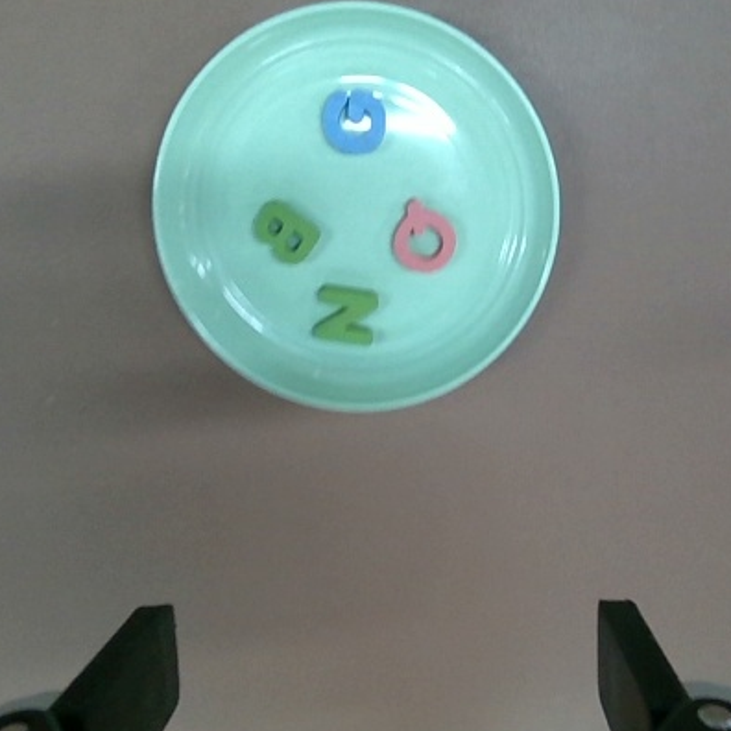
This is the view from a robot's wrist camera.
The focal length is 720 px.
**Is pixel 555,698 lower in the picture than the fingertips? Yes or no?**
Yes.

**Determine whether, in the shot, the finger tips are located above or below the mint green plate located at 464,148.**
In the shot, the finger tips are below the mint green plate located at 464,148.

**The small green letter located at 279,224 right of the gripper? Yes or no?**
No

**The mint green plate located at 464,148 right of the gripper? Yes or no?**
Yes

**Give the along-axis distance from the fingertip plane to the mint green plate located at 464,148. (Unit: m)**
Estimated 0.214 meters.

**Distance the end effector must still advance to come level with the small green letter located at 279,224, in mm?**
Something like 216 millimeters.

